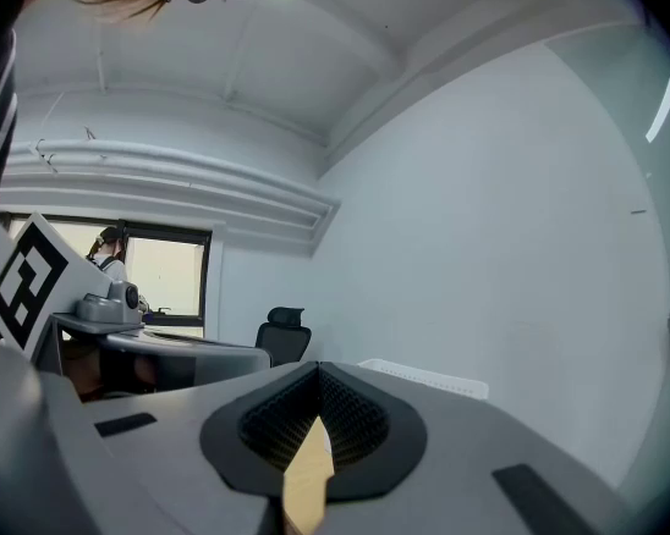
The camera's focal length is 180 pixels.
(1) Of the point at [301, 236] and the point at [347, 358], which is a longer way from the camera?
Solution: the point at [301, 236]
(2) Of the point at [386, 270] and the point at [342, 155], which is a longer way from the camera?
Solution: the point at [342, 155]
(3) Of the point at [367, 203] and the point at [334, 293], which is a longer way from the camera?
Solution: the point at [334, 293]
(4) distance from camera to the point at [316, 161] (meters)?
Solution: 2.08 meters
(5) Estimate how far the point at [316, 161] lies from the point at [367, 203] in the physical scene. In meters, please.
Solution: 1.13 meters
